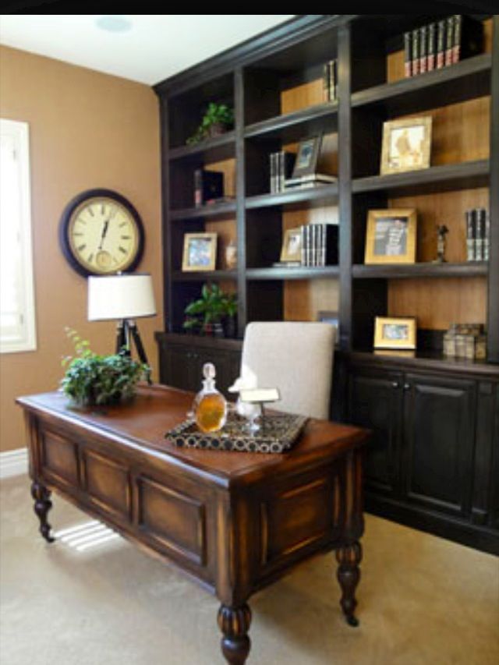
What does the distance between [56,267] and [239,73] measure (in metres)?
1.84

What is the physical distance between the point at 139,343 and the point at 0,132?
1.74 m

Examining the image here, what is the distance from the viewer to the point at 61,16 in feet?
10.2

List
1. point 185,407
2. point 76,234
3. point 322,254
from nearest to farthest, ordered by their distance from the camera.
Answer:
point 185,407 < point 322,254 < point 76,234

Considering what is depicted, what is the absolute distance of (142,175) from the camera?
4.30 m

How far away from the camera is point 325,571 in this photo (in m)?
2.38

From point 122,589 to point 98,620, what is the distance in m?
0.21

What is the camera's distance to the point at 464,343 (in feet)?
8.95

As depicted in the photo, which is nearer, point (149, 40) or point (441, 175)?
point (441, 175)

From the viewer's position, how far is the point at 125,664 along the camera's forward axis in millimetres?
1802

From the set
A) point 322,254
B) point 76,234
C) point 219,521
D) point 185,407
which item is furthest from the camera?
point 76,234

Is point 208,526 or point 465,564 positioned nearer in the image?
point 208,526

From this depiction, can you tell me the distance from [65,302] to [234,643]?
2897 millimetres

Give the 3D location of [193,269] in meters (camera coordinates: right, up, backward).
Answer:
(-0.44, 0.50, -4.26)

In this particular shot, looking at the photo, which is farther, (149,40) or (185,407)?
(149,40)

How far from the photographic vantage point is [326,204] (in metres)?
3.56

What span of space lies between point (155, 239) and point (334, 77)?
1.93 meters

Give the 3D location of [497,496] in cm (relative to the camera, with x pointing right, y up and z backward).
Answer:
(114, -75, -249)

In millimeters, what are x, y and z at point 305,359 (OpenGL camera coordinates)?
(261, -124, -2529)

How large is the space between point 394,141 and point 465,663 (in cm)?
245

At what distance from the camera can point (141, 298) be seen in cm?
281

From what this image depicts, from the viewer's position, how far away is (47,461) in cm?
252

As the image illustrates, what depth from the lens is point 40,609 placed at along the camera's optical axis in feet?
7.00
